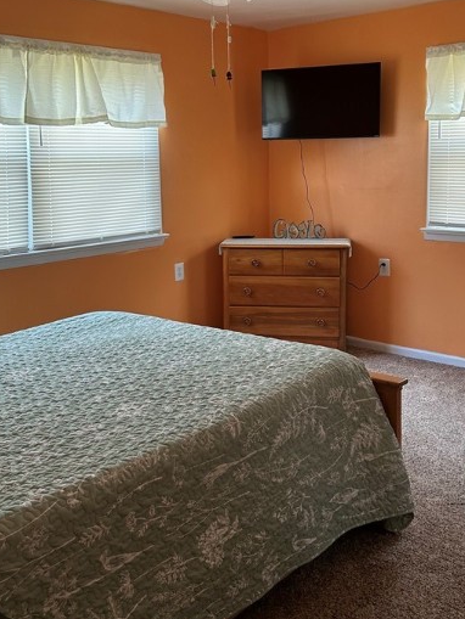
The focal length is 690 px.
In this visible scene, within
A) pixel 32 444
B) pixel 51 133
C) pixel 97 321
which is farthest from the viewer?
pixel 51 133

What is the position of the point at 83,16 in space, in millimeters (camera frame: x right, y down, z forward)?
(-893, -1754, 4017)

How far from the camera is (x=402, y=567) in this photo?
254cm

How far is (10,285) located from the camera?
390 centimetres

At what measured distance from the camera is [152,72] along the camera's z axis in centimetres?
440

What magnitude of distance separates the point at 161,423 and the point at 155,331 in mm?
1045

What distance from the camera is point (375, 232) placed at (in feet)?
16.2

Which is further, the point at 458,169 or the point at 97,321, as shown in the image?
the point at 458,169

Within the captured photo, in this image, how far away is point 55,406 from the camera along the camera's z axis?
2.26 m

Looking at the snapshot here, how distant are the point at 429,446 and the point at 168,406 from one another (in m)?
1.78

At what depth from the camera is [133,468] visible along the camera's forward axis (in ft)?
6.12

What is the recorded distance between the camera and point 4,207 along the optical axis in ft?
12.6

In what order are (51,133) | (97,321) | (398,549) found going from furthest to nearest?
(51,133) > (97,321) > (398,549)

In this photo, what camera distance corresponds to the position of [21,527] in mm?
1624

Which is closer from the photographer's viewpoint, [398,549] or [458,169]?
[398,549]

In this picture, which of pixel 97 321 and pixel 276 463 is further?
pixel 97 321

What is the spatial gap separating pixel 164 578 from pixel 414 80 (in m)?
3.73

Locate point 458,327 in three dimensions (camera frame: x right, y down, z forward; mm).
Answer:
(1510, 118, 4633)

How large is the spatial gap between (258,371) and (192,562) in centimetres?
76

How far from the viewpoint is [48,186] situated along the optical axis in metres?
4.03

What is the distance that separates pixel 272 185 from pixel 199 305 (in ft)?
3.86

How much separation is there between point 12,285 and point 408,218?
2639 millimetres

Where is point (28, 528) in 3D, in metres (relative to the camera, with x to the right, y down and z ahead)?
(-0.46, 0.49, 1.63)
